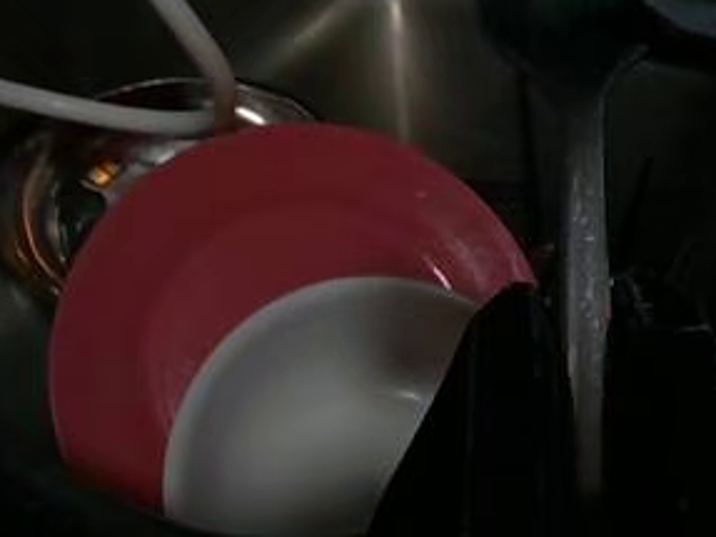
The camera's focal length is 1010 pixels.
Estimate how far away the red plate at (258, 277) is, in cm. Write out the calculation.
True size ≈ 18.4 cm
Endpoints: (52, 403), (437, 168)
Size in pixels = sqrt((437 - 52)^2 + (403 - 168)^2) = 451 px
Depth = focal length * true size / size in pixels = 1010 * 18.4 / 451 = 41.2 cm
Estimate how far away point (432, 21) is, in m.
0.672
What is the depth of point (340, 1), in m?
0.660
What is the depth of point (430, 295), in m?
0.434
